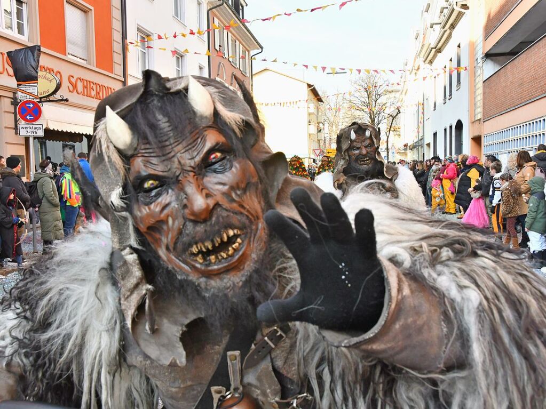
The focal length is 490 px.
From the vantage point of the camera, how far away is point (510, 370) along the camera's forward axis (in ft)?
4.00

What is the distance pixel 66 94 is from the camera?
12.2m

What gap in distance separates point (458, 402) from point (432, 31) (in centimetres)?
3042

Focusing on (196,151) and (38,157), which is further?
(38,157)

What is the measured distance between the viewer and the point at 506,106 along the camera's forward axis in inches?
553

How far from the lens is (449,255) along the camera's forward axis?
1.43m

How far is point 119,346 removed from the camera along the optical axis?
1668 mm

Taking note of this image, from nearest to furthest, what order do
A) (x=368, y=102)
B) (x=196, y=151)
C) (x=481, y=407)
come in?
(x=481, y=407) → (x=196, y=151) → (x=368, y=102)

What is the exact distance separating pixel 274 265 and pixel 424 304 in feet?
1.71

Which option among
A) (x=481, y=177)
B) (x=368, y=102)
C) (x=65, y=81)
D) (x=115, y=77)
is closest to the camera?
(x=481, y=177)

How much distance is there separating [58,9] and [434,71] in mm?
21382

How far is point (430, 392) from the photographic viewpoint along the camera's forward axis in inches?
53.6

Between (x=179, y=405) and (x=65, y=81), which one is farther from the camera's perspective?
(x=65, y=81)

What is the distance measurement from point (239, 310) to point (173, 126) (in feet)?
1.98

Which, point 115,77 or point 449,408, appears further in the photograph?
point 115,77

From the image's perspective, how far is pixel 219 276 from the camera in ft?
4.78

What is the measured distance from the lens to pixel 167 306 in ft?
5.26

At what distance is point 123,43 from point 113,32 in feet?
1.87

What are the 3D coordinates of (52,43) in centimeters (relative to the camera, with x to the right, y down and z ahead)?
(-528, -386, 1171)

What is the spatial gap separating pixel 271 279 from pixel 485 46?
1701cm

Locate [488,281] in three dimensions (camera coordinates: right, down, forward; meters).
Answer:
(0.58, 0.21, 1.32)

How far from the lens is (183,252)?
1.45 metres

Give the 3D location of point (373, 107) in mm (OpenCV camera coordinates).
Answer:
(6386, -6149, 31141)
